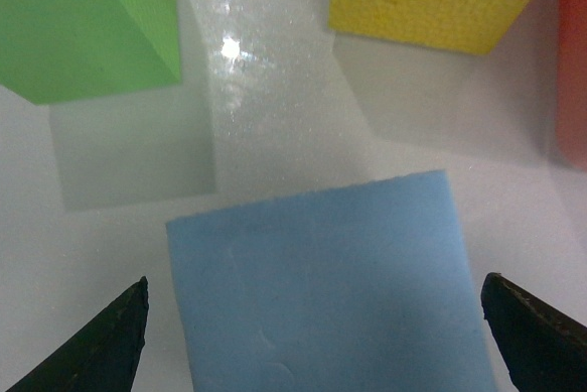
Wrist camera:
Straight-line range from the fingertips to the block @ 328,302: 1.5 centimeters.
